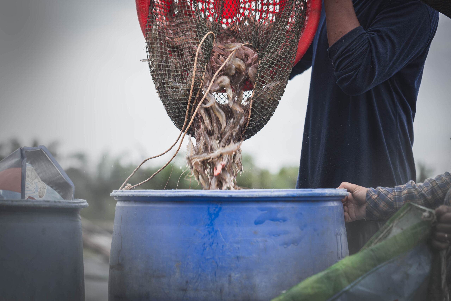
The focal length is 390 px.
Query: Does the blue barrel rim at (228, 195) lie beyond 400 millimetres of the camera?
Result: Yep.
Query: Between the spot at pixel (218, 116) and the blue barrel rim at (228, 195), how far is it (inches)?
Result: 18.4 inches.
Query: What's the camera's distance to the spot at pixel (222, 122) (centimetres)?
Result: 134.4 centimetres.
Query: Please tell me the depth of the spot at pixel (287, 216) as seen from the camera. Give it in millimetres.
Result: 955 millimetres.
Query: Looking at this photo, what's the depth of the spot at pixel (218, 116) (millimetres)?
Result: 1347 millimetres.
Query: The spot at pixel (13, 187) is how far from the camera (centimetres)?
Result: 107.3 centimetres.
